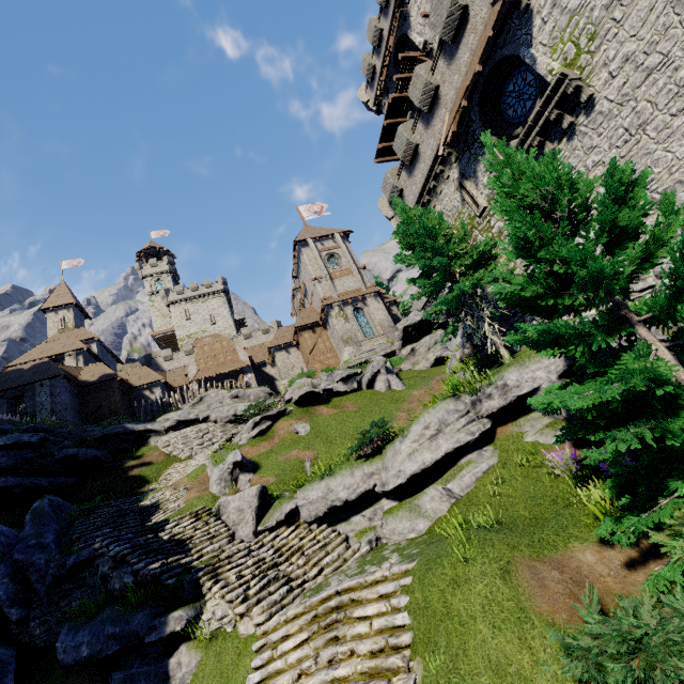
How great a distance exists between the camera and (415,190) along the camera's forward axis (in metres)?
21.2

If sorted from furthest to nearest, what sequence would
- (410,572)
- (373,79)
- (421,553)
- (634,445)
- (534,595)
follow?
(373,79) → (421,553) → (410,572) → (534,595) → (634,445)

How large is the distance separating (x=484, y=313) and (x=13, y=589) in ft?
68.2

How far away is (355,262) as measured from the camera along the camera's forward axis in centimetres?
3916

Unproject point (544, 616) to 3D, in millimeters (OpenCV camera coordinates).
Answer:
(2806, 3798, 4738)

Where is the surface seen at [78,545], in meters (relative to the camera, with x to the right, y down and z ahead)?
(-10.14, 7.84, 13.16)

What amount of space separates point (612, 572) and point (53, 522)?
65.2 feet

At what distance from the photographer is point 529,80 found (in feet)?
46.4

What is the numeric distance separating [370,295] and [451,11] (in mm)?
23845

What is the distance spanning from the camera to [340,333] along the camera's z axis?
112ft

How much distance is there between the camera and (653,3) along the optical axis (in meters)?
9.60

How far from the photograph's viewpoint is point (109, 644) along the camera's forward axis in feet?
29.9

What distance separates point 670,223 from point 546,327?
2.48 metres

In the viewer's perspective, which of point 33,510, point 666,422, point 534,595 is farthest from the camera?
point 33,510

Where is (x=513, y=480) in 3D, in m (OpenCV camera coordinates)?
(4.24, 3.42, 8.45)

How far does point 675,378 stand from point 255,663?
30.9 ft

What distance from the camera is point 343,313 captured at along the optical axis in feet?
116

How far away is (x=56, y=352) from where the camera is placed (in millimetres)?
35094

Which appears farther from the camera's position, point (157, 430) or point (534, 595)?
point (157, 430)

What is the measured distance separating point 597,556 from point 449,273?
12.2 m

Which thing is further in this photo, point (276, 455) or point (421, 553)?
point (276, 455)

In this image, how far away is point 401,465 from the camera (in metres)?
10.3
